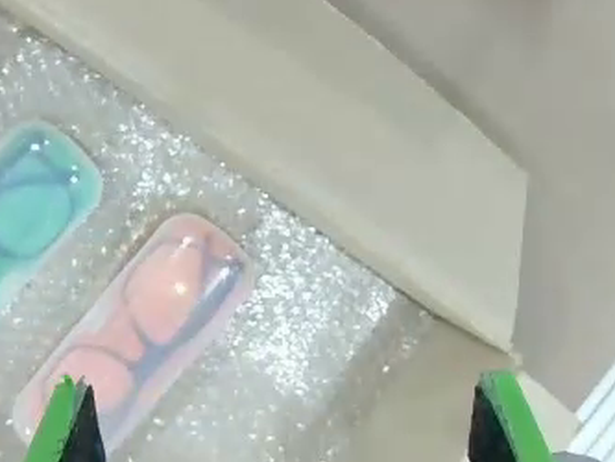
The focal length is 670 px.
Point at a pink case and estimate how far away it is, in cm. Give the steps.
Position in the image: (176, 294)
Endpoints: (93, 309), (175, 378)
Size in pixels = sqrt((175 - 93)**2 + (378 - 309)**2) = 107 px
Actual size ~ 6.3 cm
Distance from the camera = focal length * actual size / size in pixels = 670 * 6.3 / 107 = 39.4 cm
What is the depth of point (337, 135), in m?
0.311
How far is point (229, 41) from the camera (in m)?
0.306
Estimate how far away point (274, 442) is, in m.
0.402
